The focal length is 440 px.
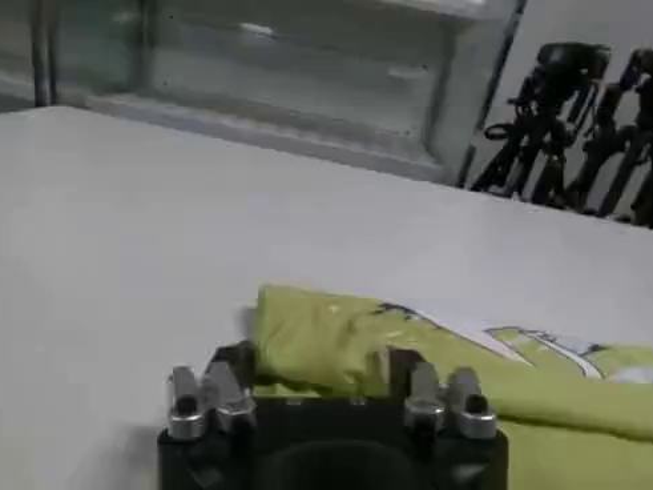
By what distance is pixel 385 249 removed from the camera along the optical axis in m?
0.40

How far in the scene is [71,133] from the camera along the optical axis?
0.52m

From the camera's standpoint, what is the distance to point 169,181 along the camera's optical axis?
439 mm

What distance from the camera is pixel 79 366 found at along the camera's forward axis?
0.19 metres

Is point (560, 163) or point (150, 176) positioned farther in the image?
point (560, 163)

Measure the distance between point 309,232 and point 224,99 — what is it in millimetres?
1069

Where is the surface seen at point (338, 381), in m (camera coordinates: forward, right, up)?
(0.214, 0.005, -0.067)

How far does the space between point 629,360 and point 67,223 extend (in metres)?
0.41

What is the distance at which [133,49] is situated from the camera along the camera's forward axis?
1.30m

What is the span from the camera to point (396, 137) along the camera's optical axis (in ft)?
4.39

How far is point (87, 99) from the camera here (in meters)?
1.04

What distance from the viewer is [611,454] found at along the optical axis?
220mm

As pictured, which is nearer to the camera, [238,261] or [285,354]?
[285,354]

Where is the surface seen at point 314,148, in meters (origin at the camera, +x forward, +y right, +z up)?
(1.075, -0.032, 0.234)

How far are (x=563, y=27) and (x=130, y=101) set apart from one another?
1.36 metres

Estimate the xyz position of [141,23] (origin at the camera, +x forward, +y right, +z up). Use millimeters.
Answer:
(1285, -560, 669)

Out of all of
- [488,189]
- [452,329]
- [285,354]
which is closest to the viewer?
[285,354]

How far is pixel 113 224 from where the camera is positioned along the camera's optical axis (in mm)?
327

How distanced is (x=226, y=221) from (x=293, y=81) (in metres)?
1.11

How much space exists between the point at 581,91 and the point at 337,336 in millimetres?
1056

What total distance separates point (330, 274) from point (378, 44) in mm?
1190

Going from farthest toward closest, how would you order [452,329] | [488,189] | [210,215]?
[488,189]
[210,215]
[452,329]

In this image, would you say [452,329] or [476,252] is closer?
[452,329]
